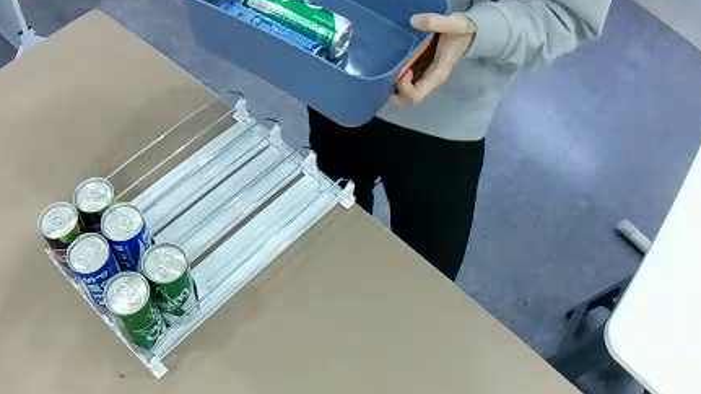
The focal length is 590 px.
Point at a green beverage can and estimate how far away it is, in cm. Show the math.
Position in the image: (126, 295)
Edge pixels: (117, 321), (153, 302)
Size in pixels = sqrt((153 - 117)^2 + (321 - 302)^2) = 41 px
Real size: about 4.5 cm
Distance from the camera = focal length * real size / size in pixels = 590 * 4.5 / 41 = 64.8 cm
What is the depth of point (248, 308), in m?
0.771
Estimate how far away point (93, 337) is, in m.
0.740
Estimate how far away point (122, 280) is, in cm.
62.2
